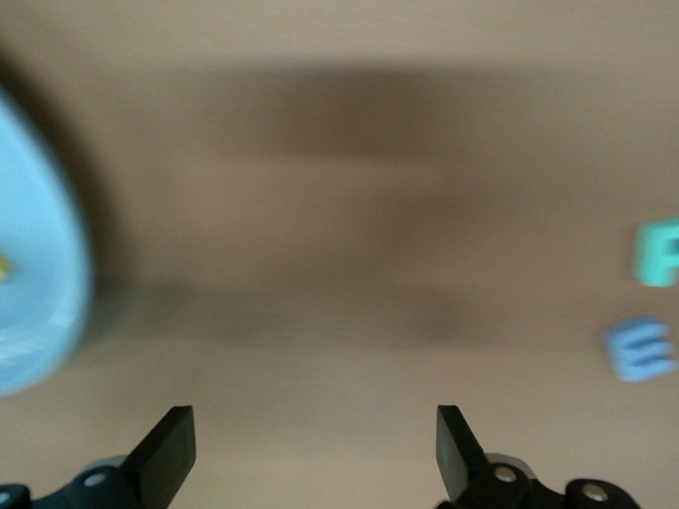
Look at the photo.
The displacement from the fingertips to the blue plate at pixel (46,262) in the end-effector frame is 125 mm to the left, 59 mm up and 27 mm forward.
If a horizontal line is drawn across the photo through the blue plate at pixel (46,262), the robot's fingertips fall below it.
